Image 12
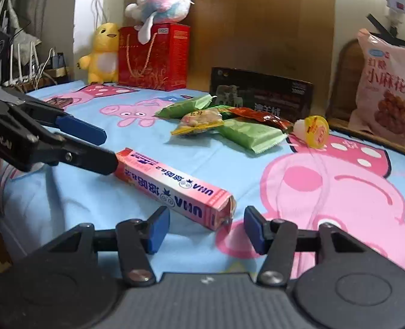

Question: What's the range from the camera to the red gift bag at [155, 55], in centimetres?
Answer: 57.2 cm

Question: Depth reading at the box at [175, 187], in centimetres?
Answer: 16.2 cm

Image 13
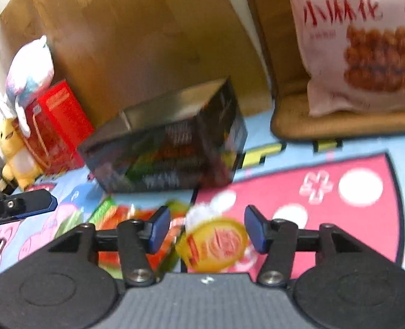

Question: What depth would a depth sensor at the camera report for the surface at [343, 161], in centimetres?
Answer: 18.2 cm

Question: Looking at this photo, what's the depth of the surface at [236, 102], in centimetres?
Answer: 28.8 cm

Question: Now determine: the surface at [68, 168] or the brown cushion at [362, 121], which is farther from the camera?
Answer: the surface at [68, 168]

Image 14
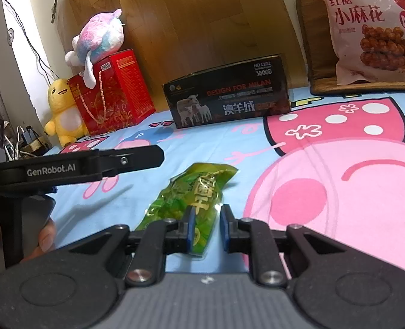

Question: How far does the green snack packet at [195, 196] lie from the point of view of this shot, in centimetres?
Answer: 14.0 cm

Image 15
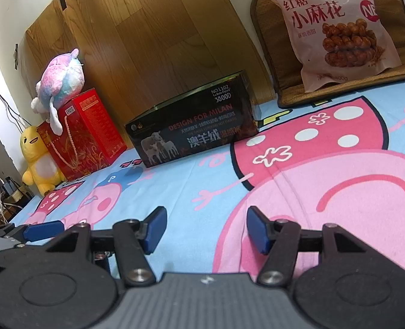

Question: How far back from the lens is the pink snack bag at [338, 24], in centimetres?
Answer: 26.1 cm

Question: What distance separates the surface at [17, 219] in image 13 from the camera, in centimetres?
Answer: 12.6 cm

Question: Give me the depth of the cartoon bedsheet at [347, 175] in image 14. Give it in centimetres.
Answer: 15.3 cm

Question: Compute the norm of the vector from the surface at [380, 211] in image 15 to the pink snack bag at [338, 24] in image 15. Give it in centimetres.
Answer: 31.4 cm

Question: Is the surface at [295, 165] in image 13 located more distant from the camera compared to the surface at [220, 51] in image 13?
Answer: no

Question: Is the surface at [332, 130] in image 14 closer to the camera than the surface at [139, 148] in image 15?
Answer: yes

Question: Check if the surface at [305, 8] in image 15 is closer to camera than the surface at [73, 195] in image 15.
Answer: yes

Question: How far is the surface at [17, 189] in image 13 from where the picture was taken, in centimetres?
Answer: 56.6 cm

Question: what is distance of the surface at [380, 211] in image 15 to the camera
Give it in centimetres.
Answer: 11.1 cm

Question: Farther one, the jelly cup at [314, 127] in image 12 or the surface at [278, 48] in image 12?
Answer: the surface at [278, 48] in image 12

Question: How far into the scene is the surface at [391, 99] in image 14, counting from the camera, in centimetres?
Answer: 22.9 cm

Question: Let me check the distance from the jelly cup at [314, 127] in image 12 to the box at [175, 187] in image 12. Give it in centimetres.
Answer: 22.4 cm

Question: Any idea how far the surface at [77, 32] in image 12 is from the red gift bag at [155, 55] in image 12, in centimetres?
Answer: 46.9 cm

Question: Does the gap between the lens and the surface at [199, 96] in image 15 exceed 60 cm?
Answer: no

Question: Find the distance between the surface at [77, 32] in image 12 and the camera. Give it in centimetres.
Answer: 70.2 cm

